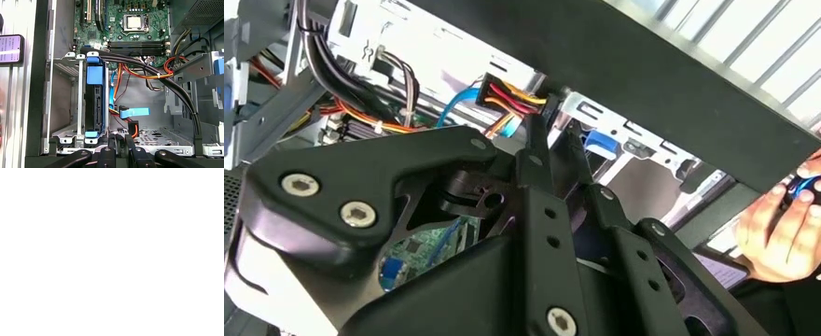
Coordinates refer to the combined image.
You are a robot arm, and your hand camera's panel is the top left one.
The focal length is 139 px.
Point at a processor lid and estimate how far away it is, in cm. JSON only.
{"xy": [134, 22], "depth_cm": 35.0}
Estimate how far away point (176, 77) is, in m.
0.308
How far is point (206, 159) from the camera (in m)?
0.167
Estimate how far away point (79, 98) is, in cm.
19.9
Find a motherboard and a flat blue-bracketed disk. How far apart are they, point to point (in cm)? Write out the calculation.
Motherboard: at (140, 31), depth ~ 34.8 cm
Flat blue-bracketed disk: at (94, 101), depth ~ 19.8 cm
Offset across the image ~ 18.6 cm
Depth offset = 34.8 - 19.8 = 15.0 cm
Distance = sqrt(offset across the image**2 + depth offset**2) = sqrt(18.6**2 + 15.0**2) = 23.9 cm
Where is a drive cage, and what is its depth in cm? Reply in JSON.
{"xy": [66, 134], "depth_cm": 20.2}
